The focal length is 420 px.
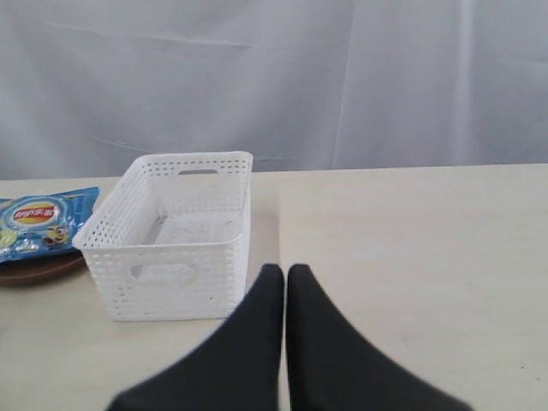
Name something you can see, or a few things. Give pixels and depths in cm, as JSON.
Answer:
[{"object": "chip bag", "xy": [38, 220], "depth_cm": 49.5}, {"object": "basket", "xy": [175, 232], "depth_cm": 54.3}]

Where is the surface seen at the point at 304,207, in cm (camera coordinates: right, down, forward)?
(4.3, 2.6, 59.0)

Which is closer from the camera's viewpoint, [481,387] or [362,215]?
[481,387]

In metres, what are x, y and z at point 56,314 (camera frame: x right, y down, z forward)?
(-0.213, 0.124, 0.419)

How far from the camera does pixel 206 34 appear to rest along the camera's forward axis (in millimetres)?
941

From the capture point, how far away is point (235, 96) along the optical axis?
100.8 cm

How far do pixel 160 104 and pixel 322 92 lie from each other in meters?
0.39

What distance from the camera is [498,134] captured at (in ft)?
3.31

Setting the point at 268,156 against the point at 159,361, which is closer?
the point at 159,361

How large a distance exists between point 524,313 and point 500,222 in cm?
17.0

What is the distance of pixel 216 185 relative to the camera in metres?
0.56

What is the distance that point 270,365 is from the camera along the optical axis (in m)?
0.07

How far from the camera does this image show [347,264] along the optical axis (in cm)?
47.2

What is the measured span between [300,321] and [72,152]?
112.0 centimetres

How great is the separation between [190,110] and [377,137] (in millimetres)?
459

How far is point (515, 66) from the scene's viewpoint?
928 millimetres

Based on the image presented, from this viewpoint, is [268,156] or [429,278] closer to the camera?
[429,278]

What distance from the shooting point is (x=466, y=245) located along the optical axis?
497 millimetres
